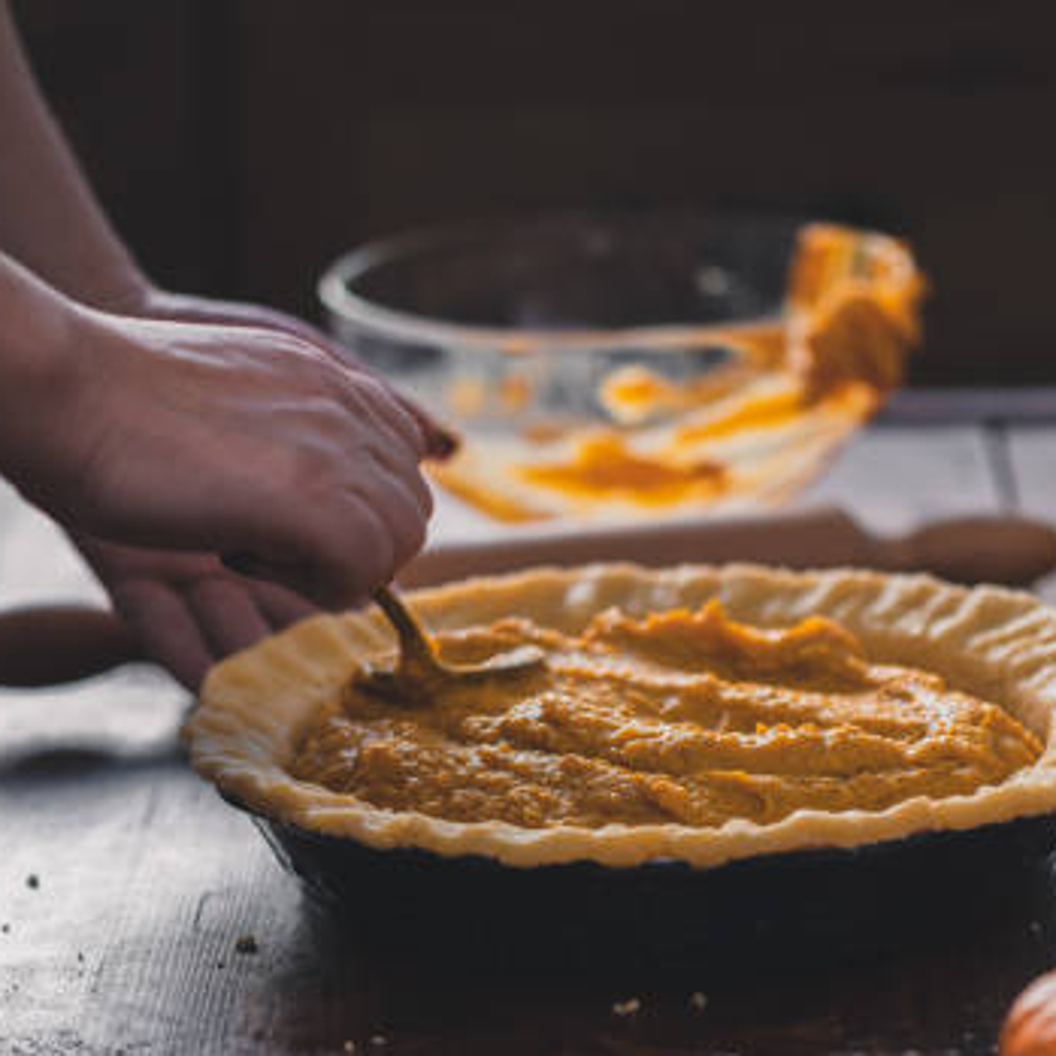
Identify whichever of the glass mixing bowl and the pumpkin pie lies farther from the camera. the glass mixing bowl
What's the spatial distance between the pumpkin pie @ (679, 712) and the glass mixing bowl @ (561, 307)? 55.9 cm
